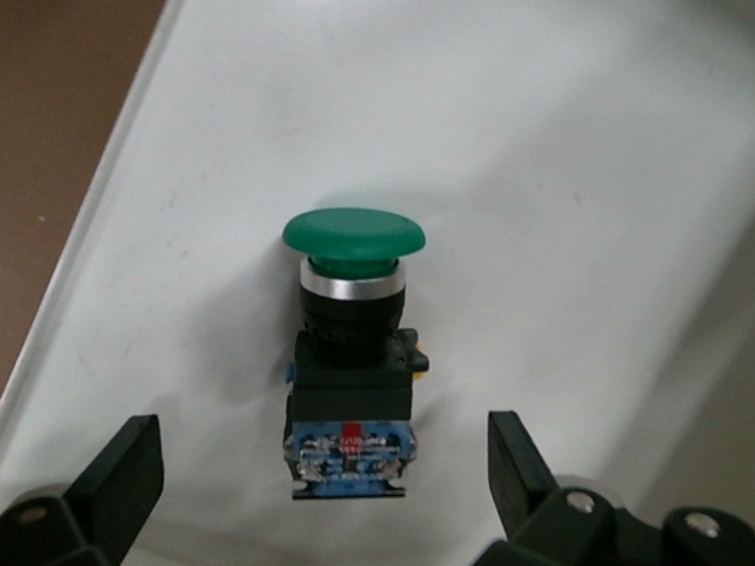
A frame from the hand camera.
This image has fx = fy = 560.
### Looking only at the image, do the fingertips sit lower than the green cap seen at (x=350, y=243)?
Yes

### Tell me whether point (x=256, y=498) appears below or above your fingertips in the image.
Below

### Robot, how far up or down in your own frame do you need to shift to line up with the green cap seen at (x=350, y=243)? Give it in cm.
Up by 5.5cm

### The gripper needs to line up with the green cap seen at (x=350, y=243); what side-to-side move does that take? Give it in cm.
Right by 0.8cm

